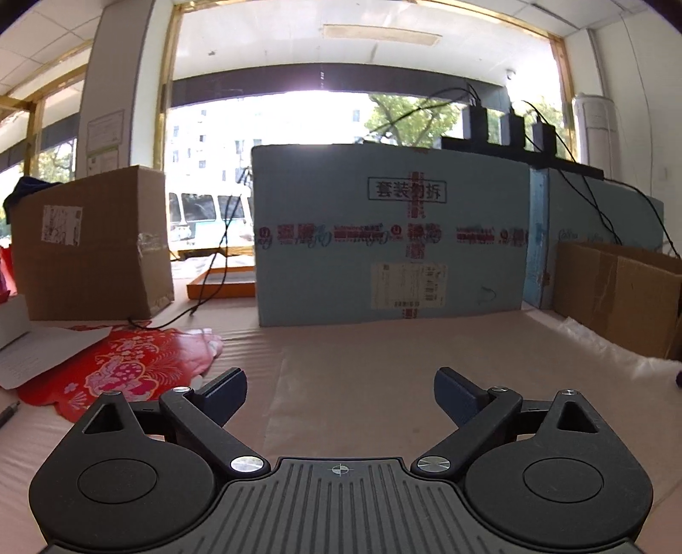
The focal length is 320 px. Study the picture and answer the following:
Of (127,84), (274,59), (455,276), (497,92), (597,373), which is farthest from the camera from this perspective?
(497,92)

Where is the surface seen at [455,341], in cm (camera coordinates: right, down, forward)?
(16.0, 6.7, 42.5)

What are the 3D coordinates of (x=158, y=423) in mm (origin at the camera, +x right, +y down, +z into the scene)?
(-56, 40, 80)

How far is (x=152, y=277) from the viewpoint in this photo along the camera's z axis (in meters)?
0.531

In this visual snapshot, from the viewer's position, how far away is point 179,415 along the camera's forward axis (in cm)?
7.8

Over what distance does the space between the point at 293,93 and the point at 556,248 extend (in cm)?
349.9

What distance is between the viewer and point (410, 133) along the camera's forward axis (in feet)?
11.187

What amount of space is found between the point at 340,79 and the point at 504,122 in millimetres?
3406

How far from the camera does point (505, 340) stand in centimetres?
42.3

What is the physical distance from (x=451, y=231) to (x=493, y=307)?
0.164 m

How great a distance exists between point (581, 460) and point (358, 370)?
1.041 feet

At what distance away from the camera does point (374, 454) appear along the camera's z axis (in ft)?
0.735

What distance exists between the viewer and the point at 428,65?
2.990 meters

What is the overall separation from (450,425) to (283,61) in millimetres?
3934

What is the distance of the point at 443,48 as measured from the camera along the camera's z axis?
2587mm

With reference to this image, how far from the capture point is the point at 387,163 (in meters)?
0.454

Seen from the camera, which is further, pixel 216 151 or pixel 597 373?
pixel 216 151

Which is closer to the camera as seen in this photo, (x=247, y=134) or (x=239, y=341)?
(x=239, y=341)

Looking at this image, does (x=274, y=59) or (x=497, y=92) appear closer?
(x=274, y=59)

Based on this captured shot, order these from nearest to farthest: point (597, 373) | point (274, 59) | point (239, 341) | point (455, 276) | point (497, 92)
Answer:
point (597, 373) → point (239, 341) → point (455, 276) → point (274, 59) → point (497, 92)

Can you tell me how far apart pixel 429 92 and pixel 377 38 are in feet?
3.345

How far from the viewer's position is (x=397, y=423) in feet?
0.860

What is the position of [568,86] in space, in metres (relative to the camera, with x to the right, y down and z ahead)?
(1.970, -1.808, 1.778)
